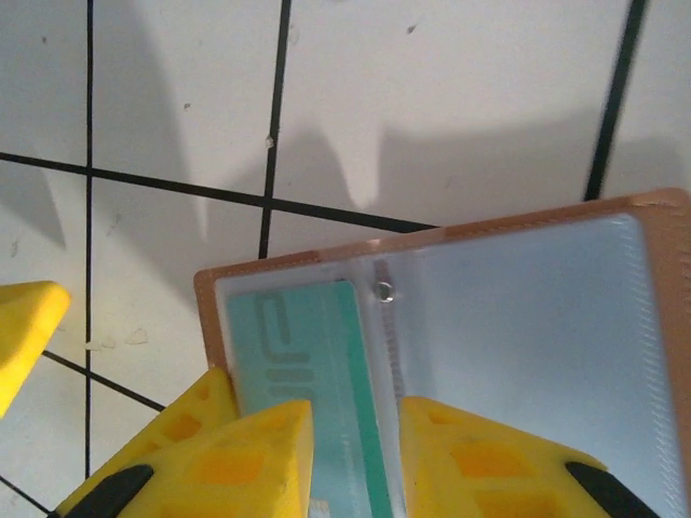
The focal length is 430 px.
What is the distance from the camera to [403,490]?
13.7 cm

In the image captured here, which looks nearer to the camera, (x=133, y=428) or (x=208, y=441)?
(x=208, y=441)

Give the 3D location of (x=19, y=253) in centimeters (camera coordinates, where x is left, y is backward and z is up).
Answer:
(17.4, -22.6, 0.6)

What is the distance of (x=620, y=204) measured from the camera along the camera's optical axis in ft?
0.347

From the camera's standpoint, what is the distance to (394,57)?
0.414ft

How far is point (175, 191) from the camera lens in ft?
0.561

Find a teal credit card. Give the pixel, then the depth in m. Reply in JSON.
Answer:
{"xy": [297, 345], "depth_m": 0.141}

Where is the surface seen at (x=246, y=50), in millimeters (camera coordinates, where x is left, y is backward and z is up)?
(34, -148, 75)

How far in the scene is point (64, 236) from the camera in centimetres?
20.7

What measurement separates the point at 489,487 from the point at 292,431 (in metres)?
0.034

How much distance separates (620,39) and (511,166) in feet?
0.123

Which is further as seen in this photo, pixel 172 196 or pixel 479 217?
pixel 172 196

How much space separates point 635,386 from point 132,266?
7.46 inches

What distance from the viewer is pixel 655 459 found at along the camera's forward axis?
0.360 feet

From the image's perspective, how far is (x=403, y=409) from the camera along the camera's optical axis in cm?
8.4

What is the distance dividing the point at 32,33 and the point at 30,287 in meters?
0.119

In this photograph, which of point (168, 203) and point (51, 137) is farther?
point (51, 137)

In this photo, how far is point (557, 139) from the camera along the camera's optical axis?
0.110m
